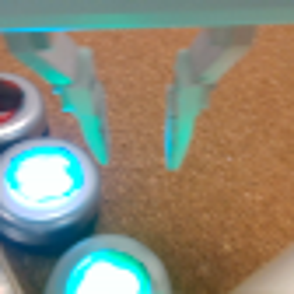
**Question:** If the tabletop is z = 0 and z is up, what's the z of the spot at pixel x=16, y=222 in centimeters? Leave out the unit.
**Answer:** 3.4

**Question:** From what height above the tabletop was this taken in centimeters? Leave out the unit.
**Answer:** 23.2

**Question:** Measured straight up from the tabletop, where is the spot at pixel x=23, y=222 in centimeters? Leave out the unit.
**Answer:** 3.5

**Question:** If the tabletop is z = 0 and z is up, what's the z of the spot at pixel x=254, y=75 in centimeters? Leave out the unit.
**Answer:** 0.0

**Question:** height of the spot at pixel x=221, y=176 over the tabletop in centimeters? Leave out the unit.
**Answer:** 0.0

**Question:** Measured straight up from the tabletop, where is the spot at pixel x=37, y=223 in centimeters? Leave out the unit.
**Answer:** 3.5

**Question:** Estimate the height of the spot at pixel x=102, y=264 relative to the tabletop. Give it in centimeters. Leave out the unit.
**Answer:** 3.9

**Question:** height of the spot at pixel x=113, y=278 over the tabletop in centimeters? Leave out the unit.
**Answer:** 3.9

